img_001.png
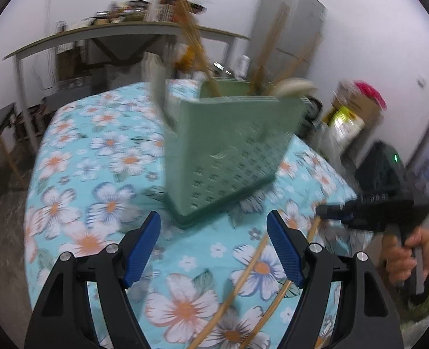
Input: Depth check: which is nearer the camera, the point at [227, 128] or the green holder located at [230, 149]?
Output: The point at [227, 128]
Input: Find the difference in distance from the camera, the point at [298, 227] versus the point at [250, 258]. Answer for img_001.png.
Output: Approx. 4.2 cm
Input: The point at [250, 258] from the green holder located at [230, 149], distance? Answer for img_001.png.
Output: Approx. 12.0 cm
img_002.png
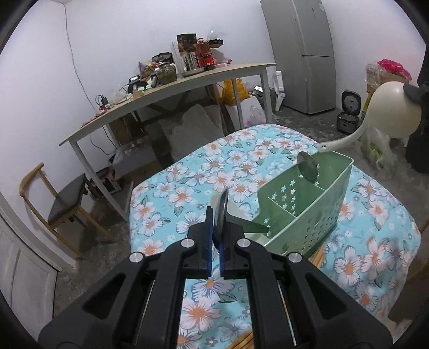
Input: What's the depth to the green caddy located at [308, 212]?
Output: Approx. 14.7 cm
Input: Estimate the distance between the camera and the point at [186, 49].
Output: Approx. 124.8 cm
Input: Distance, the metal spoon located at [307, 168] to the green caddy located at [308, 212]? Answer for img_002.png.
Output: Approx. 7.9 cm
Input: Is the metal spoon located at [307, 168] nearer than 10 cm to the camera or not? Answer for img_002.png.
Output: No
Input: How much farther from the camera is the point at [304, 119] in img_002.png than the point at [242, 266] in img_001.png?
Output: 152.3 cm
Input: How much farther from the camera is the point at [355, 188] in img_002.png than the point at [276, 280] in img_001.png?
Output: 11.6 cm
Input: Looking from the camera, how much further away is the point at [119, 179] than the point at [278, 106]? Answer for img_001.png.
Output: Approx. 5.8 cm
